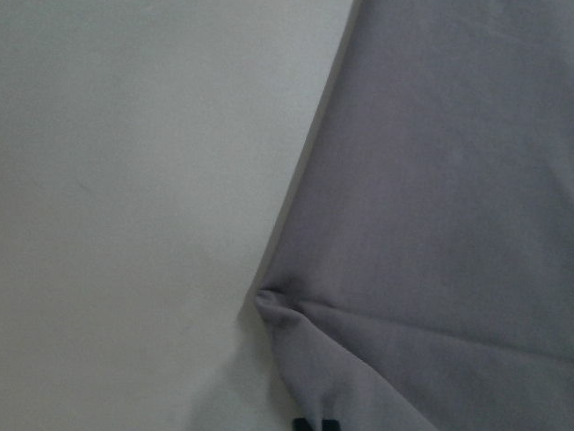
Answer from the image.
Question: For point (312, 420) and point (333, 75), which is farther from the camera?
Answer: point (333, 75)

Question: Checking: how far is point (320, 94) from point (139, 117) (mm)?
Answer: 91 millimetres

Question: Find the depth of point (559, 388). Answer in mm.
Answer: 204 millimetres

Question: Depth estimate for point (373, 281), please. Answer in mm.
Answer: 202 millimetres

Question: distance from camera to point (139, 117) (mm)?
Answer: 201 millimetres

